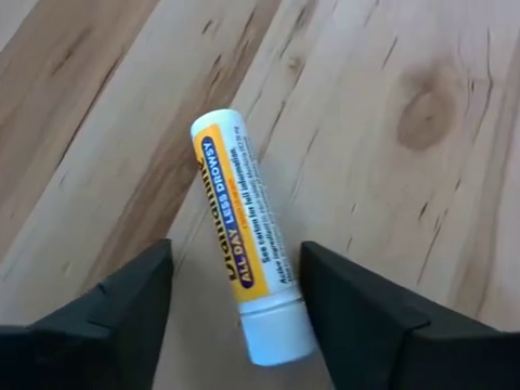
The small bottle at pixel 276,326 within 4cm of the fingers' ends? Yes.
